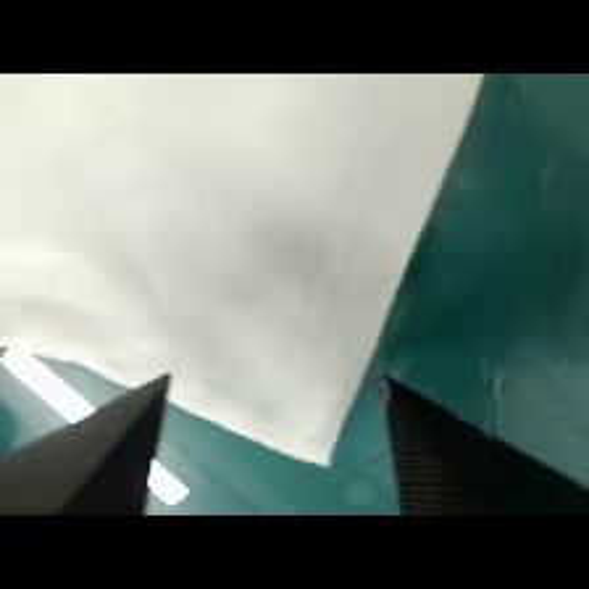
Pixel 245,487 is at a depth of 182 mm.
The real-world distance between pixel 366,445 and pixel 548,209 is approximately 75 mm.
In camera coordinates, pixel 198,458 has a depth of 183 mm.
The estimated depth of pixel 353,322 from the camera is 153 mm.
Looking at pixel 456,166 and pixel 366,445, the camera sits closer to pixel 456,166.
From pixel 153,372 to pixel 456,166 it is 95 mm.
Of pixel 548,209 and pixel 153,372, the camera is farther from pixel 153,372.
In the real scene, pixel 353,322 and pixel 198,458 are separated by 65 mm, point to point.
